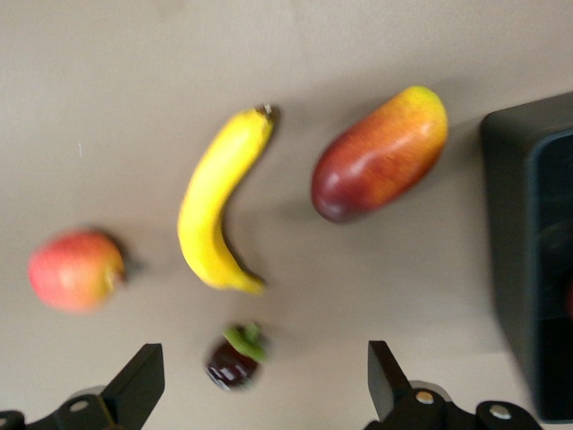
- How far is the single curved bright yellow banana in front of your fingers, counting only the gripper's forward direction, in mm? Answer in a sentence.
- Ignoring sideways offset, the single curved bright yellow banana is ahead of the fingertips along the tool axis by 140 millimeters.
- wrist cam: the single curved bright yellow banana above or below the jaws' center line, how far
(Unit: mm) Answer in a sentence.
- The up/down offset of the single curved bright yellow banana from the tool axis, in the gripper frame, is 65 millimeters up.
- How far in front of the end effector tip, along its axis, is the green cap, in mm? Answer in a sentence.
- The forward distance from the fingertips along the approach axis to the green cap is 210 millimeters.
- Compute the x-y correction (end-effector frame, no approach) needed to point the gripper at the round pinkish-red fruit. (Unit: mm) Answer in a sentence.
- Centering the claw on the round pinkish-red fruit means moving it 187 millimeters to the left and 1 millimeter up.
- Looking down the gripper's axis, how far ahead of the tips is the round pinkish-red fruit, in mm? Answer in a sentence.
- Looking down the gripper's axis, the fingertips are behind the round pinkish-red fruit by 155 millimeters.
